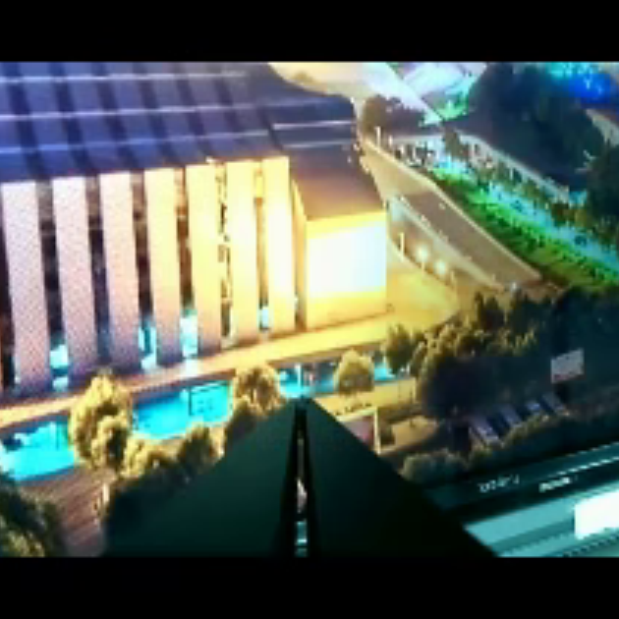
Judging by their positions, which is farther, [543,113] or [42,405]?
[543,113]

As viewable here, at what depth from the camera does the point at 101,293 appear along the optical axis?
0.306 metres

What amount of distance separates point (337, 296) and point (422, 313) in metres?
0.054

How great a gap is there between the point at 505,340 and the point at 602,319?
7.7 centimetres

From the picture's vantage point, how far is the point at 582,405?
0.442 meters

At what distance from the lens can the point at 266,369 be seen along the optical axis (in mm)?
345

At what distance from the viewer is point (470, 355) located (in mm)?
400

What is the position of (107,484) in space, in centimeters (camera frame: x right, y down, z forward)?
(-9.1, 7.9, 31.3)

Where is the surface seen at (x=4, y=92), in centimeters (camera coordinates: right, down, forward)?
(-12.4, -8.8, 28.4)

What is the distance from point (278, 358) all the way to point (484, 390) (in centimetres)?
13.2

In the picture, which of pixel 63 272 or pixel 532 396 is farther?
pixel 532 396

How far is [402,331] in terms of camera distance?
1.241 ft

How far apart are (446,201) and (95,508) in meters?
0.235

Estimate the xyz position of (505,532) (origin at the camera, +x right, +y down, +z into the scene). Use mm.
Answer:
(115, 131, 419)

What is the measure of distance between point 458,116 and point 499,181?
0.044 metres

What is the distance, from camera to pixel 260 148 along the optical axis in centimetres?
33.4

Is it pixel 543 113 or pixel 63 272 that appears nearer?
pixel 63 272

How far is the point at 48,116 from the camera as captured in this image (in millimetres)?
292

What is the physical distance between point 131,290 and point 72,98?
8.5cm

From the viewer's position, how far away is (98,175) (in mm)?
302

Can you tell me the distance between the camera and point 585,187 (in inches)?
16.89
